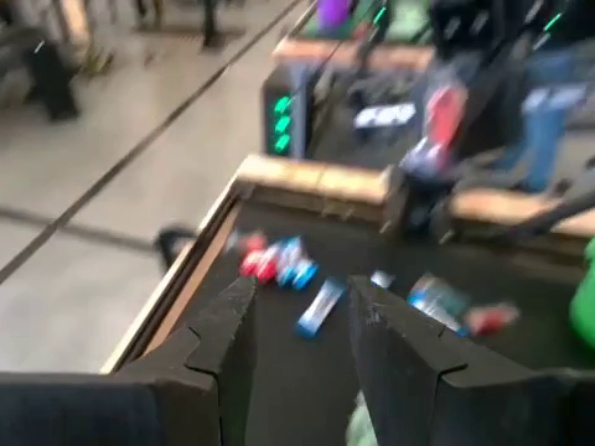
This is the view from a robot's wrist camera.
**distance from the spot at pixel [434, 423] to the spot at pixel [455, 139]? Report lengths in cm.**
21.9 cm.

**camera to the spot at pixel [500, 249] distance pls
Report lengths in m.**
0.740 m.

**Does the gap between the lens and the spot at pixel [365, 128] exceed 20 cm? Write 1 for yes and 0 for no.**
1

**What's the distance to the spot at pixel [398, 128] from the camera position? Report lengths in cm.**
33.9 cm.

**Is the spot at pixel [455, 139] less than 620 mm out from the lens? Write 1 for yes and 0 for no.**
1

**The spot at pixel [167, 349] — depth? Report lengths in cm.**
6.3 cm.

